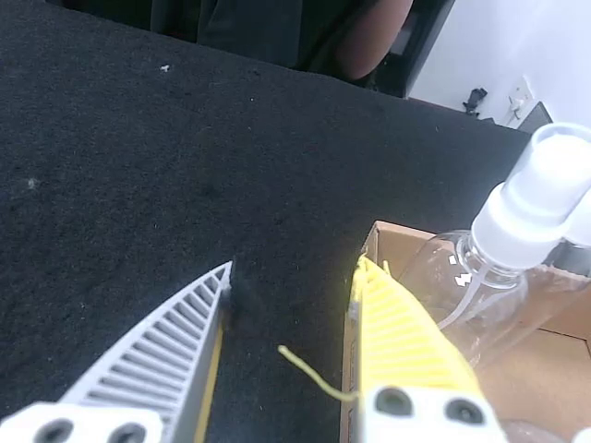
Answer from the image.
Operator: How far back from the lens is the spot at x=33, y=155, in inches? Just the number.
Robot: 10.3
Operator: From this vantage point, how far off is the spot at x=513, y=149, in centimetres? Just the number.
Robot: 38.9
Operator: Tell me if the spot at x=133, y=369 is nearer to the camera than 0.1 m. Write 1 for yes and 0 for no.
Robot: 1
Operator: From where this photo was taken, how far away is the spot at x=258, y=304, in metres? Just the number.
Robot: 0.229
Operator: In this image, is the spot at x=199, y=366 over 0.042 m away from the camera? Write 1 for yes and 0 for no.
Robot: 1
